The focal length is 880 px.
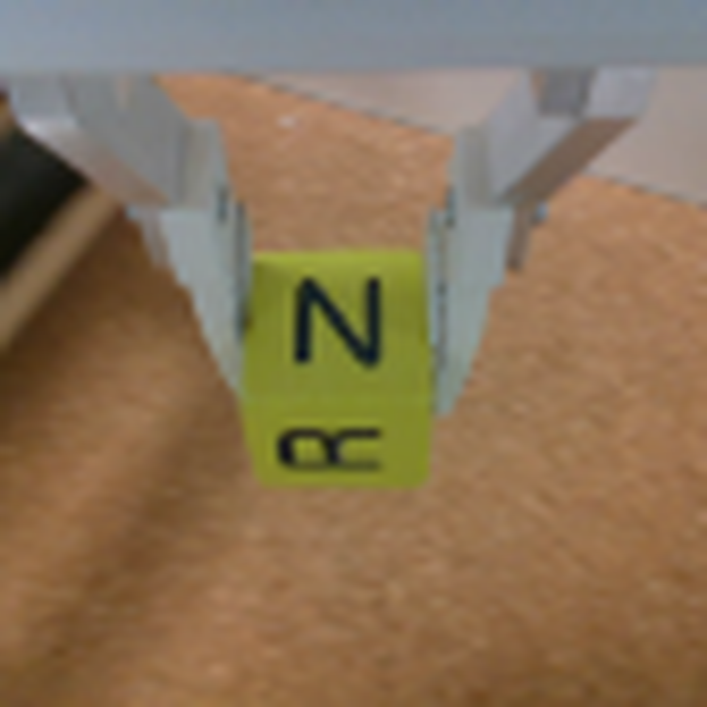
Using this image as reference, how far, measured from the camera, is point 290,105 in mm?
496

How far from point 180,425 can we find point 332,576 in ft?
0.322

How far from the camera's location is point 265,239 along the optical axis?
1.462 ft

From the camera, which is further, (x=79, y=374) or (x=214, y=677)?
(x=79, y=374)

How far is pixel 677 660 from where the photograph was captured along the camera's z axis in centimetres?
33.4

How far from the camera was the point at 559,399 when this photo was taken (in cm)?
39.4

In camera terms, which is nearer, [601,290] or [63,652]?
[63,652]

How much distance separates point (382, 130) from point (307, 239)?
0.277ft

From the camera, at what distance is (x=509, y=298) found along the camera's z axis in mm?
423

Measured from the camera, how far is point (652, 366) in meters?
0.401

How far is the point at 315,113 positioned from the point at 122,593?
27.6cm

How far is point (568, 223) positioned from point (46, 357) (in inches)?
10.28

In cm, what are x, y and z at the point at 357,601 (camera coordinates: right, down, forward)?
(-0.2, 9.8, 35.0)

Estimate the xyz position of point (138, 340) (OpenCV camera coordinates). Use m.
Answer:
(-0.105, -0.007, 0.419)

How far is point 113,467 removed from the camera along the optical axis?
0.385m

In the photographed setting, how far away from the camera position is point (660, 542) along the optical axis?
359 mm

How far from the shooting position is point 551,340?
16.14 inches

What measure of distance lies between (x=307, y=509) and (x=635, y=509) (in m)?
0.135

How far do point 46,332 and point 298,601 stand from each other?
0.178 meters

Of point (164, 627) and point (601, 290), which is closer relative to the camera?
point (164, 627)

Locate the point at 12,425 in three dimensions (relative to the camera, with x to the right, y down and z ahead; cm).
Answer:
(-15.5, 3.1, 39.6)
